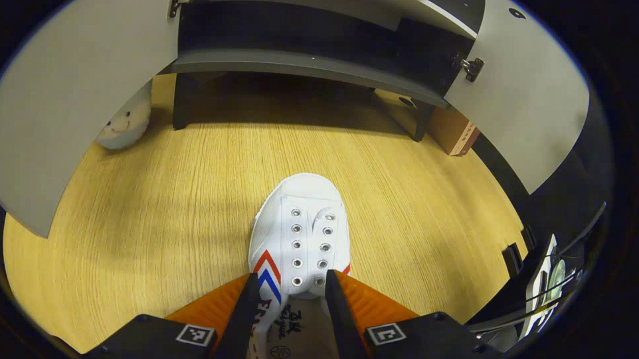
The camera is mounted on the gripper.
Prompt: Between the point at (161,278) and the point at (398,296), how far is it? (in mm)
Response: Around 270 mm, point to point.

Prompt: Between the point at (445,232) and the point at (368,273), how far is it? (in mm)
Response: Around 173 mm, point to point.

Prompt: Between the point at (378,208) and the point at (273,166), how far is it? (in mm)
Response: Around 165 mm, point to point.

Prompt: The point at (273,166) and the point at (368,273): which one is nearer to the camera?
Response: The nearer one is the point at (368,273).

Prompt: Find the distance between the point at (141,184) and the camera. (in mm)
Response: 207 mm or so.

Prompt: Would you say the point at (161,278) sits under 100 mm away from the camera? Return a boolean.
Response: false

Prompt: Quick one: depth of the point at (378,208)? (in mm)
Response: About 294 mm from the camera.

